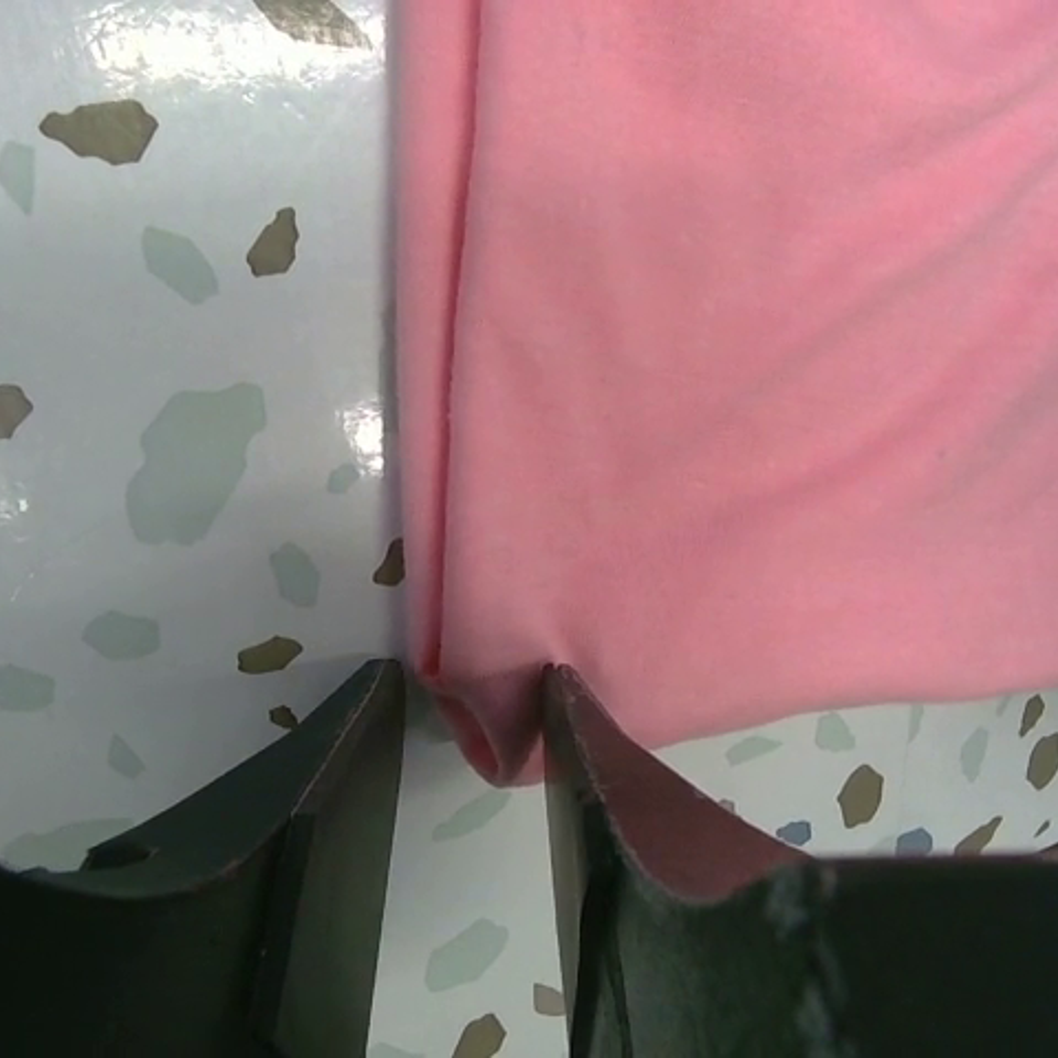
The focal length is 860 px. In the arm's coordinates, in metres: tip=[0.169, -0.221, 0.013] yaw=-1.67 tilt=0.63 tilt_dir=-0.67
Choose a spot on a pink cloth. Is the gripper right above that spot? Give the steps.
Pink cloth: pixel (803, 303)
Where the gripper would land: (469, 677)
Gap right in the picture ≈ 0.064 m
Gap up in the picture ≈ 0.062 m
Picture right, in the arm's axes = (cos(yaw), sin(yaw)) = (cos(-1.67), sin(-1.67)) = (-0.099, -0.995)
Picture up, in the arm's axes = (-sin(yaw), cos(yaw)) = (0.995, -0.099)
Move = gap right · picture right + gap up · picture up = 0.064 · (-0.099, -0.995) + 0.062 · (0.995, -0.099) = (0.055, -0.070) m
Goal = tip + move = (0.169, -0.221) + (0.055, -0.070) = (0.224, -0.291) m
Length of the move = √(0.055² + (-0.070)²) = 0.089 m
Lined up (within 0.02 m)? 0.089 ≥ 0.02, so no
